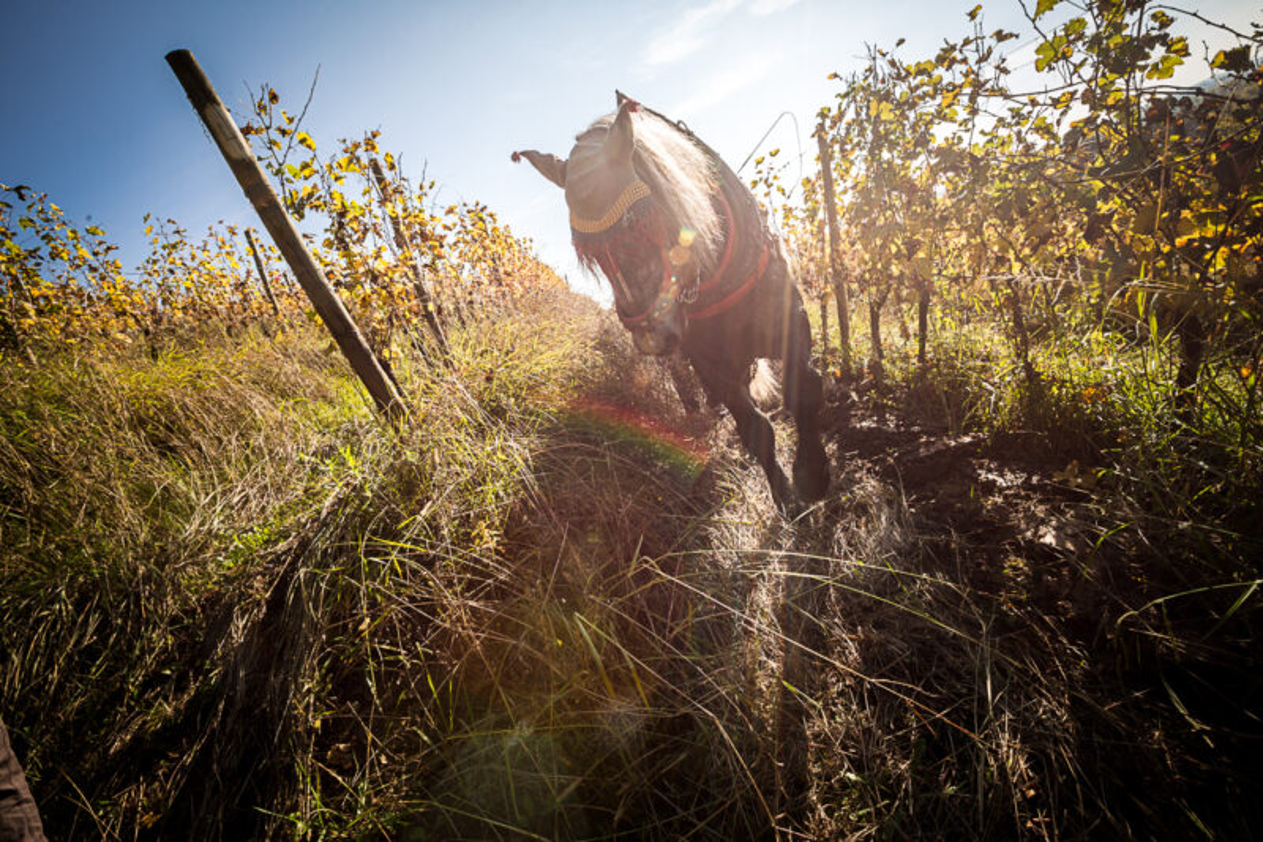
- Compute the depth of the horse @ <695, 275> in camera coordinates.
(A) 0.9 m (B) 0.4 m (C) 1.6 m (D) 0.2 m
- C
- Is it the point at <1246, 548> or the leaning wooden post @ <283, 233> that's closer to the camera?
(A) the point at <1246, 548> (B) the leaning wooden post @ <283, 233>
- A
- Check whether the distance from the camera to the point at <1154, 659> is below 0.6 m.
(A) Yes (B) No
- B
- need distance the horse @ <695, 275> to the leaning wooden post @ <283, 233>
(A) 1.5 m (B) 3.0 m
- A
